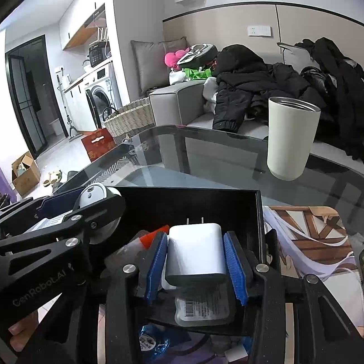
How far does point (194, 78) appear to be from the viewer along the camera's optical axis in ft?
3.207

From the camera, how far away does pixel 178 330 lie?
113 millimetres

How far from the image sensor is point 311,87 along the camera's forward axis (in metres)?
0.461

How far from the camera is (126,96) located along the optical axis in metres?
1.236

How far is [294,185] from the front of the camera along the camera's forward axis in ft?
0.796

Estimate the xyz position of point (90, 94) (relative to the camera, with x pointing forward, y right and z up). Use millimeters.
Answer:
(1283, -858, 818)

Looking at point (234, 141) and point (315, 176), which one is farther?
point (234, 141)

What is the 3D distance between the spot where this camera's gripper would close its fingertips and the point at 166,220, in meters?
0.066

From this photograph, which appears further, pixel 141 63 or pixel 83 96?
pixel 83 96

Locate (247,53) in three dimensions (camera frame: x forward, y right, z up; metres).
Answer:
(0.707, 0.340, 0.727)

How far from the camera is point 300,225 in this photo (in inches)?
6.99

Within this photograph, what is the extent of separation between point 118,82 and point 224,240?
4.946ft

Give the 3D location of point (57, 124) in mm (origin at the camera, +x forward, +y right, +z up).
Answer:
(2467, -2355, 1111)

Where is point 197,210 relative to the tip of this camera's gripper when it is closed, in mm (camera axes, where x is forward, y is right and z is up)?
(41, 4, 17)

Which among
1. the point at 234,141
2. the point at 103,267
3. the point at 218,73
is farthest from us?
the point at 218,73

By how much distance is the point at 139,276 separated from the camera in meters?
0.071

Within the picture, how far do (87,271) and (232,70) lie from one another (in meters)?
1.033

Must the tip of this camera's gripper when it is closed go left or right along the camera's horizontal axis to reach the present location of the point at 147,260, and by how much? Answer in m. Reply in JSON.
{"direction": "left", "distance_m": 0.030}

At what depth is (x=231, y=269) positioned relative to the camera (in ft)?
0.285

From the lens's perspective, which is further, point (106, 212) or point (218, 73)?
point (218, 73)

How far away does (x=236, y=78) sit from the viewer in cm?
75.2

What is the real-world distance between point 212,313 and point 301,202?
202 mm

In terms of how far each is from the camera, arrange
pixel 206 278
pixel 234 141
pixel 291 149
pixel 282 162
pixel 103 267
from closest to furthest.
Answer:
pixel 206 278 → pixel 103 267 → pixel 291 149 → pixel 282 162 → pixel 234 141

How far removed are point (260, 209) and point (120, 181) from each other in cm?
29.1

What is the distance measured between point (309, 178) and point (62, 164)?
2194 mm

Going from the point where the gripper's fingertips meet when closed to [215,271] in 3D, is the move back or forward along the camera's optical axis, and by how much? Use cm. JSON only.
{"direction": "back", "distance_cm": 3.1}

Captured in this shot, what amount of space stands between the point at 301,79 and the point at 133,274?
0.842 m
